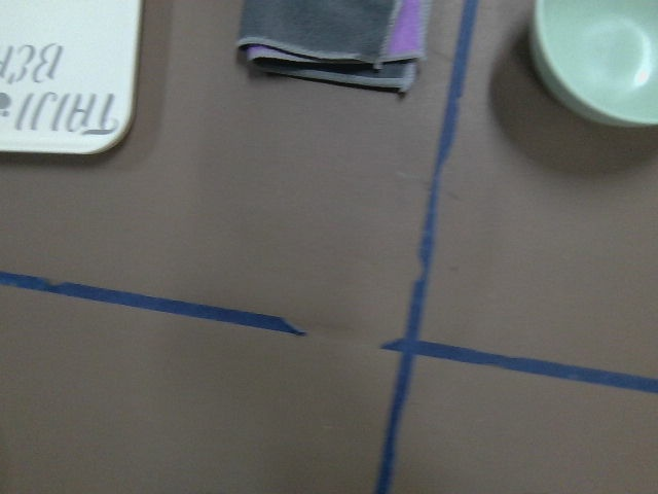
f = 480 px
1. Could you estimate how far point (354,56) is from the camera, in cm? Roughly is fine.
33 cm
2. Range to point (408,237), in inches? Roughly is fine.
13 in
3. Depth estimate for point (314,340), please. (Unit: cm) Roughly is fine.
33 cm
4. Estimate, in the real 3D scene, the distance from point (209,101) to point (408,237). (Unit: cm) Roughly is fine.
17 cm
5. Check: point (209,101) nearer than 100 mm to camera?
No
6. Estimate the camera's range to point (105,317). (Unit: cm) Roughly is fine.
34 cm
